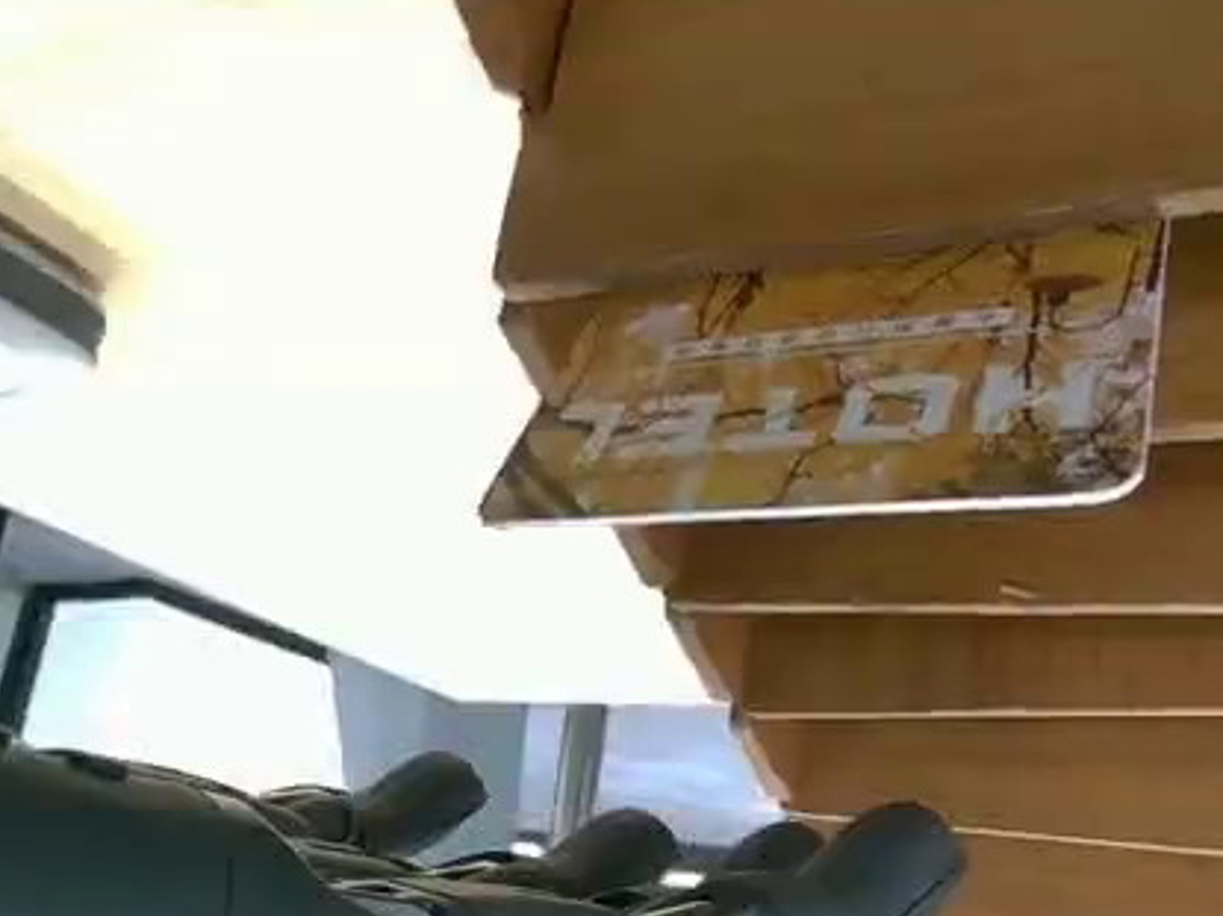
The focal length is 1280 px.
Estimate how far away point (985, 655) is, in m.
0.164
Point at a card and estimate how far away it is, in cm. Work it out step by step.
Position in the image: (853, 384)
Opposite edges: (544, 385), (1153, 359)
Size in pixels = √((1153 − 544)² + (385 − 359)²) = 610 px
Actual size ≈ 5.2 cm
Distance = focal length × actual size ÷ size in pixels = 1280 × 5.2 ÷ 610 = 10.9 cm
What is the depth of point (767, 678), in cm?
17.9
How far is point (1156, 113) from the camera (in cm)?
10.2
